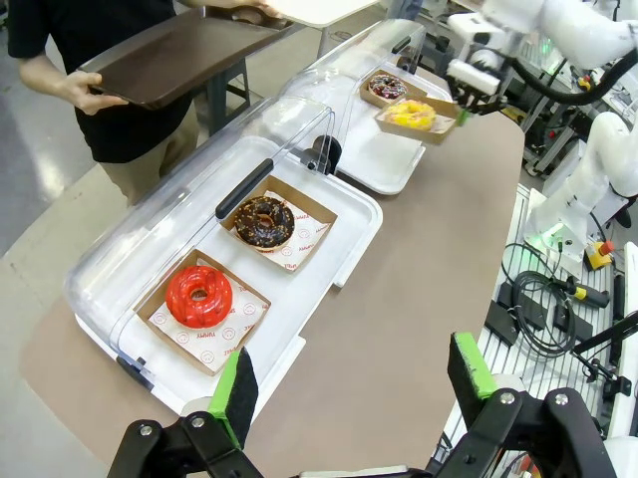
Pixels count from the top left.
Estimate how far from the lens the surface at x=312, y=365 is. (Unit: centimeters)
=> Roughly 48.4 centimeters.
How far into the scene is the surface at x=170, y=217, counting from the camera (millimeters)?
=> 351 millimeters, roughly.
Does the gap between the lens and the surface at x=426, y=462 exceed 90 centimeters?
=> no
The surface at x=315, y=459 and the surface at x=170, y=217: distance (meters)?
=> Best guess: 0.350 meters.
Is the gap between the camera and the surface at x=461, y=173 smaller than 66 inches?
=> yes
